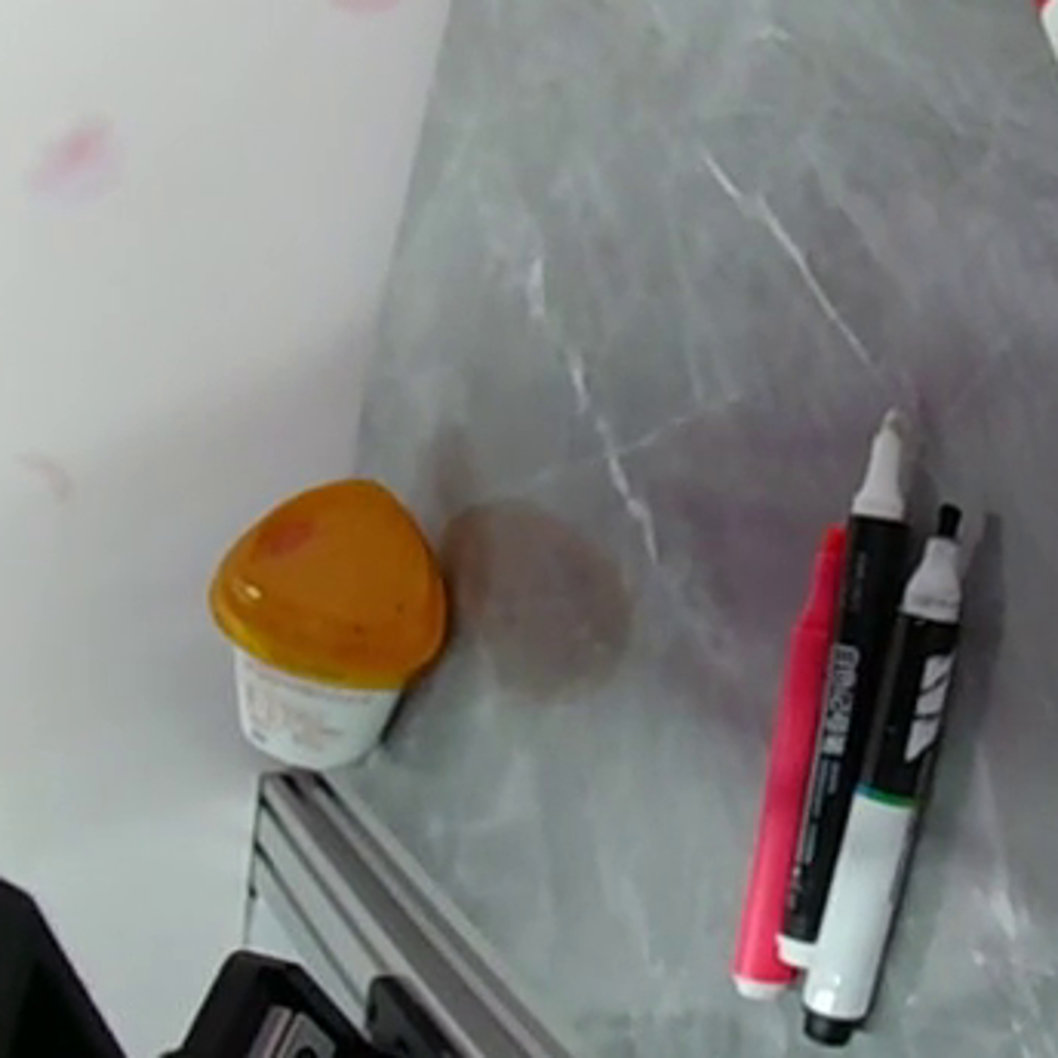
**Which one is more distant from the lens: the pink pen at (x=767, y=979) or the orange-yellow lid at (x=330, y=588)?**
It would be the orange-yellow lid.

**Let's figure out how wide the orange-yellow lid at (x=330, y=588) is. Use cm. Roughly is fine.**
About 9 centimeters.

